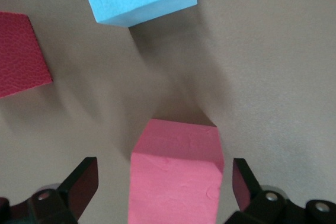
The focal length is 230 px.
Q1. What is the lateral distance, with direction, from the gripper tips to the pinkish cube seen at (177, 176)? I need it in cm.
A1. right 0.9 centimeters

